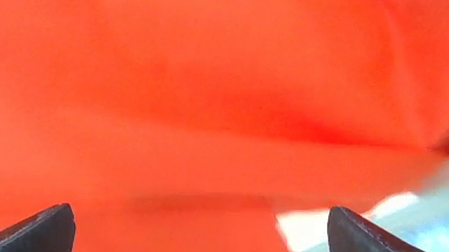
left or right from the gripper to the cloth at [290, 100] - Right
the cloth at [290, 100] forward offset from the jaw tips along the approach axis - 113mm
